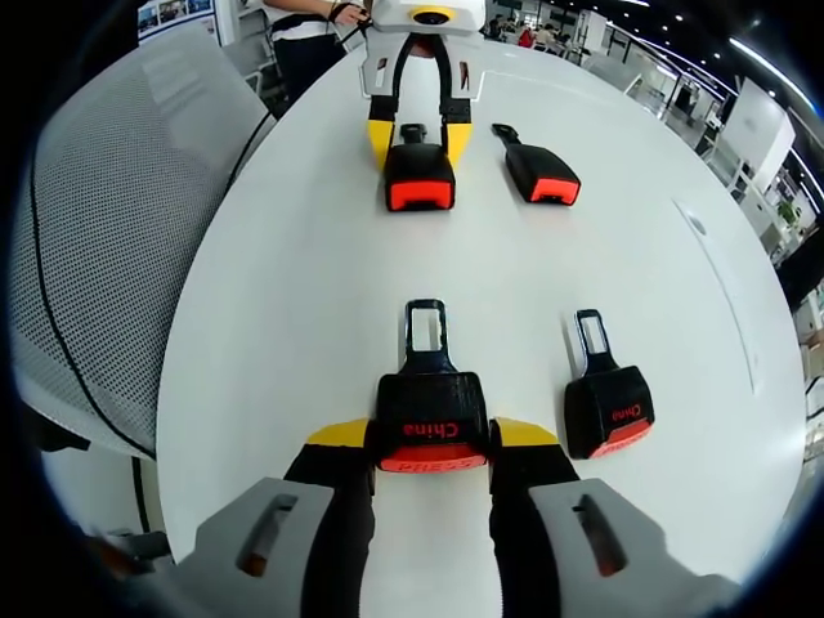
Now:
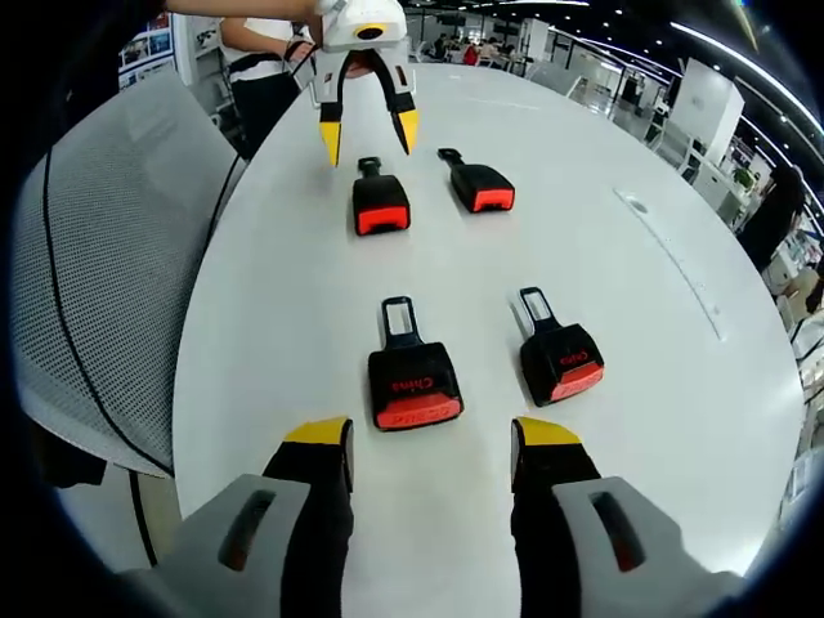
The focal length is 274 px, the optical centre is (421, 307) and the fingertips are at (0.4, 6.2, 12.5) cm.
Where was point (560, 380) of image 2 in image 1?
[606, 439]
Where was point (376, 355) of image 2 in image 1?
[390, 379]
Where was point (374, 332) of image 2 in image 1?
[392, 340]
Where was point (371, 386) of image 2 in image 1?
[378, 422]
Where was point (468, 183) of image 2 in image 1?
[527, 167]
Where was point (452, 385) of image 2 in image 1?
[481, 430]
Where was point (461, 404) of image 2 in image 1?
[487, 457]
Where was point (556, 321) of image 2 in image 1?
[612, 358]
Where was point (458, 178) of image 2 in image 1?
[516, 159]
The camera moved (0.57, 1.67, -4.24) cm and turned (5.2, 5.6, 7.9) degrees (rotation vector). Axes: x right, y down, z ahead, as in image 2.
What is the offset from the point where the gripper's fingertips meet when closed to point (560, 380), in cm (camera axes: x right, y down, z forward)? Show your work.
Match in image 1: (606, 439)
Lens distortion: too large to triangulate
Depth by eye ≈ 14.8 cm
Right of the camera ≈ 8.5 cm
Down from the camera ≈ 4.5 cm
From the fingertips = (right, down, depth) - fingertips = (8.5, 4.5, 14.8) - (0.4, 6.2, 12.5) = (8.1, -1.7, 2.3) cm
Is that point where the fingertips would close? no
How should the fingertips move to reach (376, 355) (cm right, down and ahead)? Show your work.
Match in image 1: (390, 379)
Lens distortion: small
With the camera's turn undone = (390, 379) rotated by (-5.2, -5.6, -7.9) degrees = (374, 413)
Parallax in y = 413 - 355 = 58 px
Pixels from centre = 413 - 307 = 106 px
Depth = (focal length · move down - pixels from centre · move ahead) / parallax = (274 · 1.67 - 106 · (-4.24)) / 58 = (457.58 - (-449.44)) / 58 = 907.02 / 58 = 15.6 cm
Right of the camera = (x - centre x) · depth / focal length = (376 - 421) · 15.6 / 274 = -2.6 cm
Down from the camera = (y - centre y) · depth / focal length = (355 - 307) · 15.6 / 274 = 2.7 cm
From the fingertips = (right, down, depth) - fingertips = (-2.6, 2.7, 15.6) - (0.4, 6.2, 12.5) = (-3.0, -3.5, 3.1) cm
Is that point where the fingertips would close? no
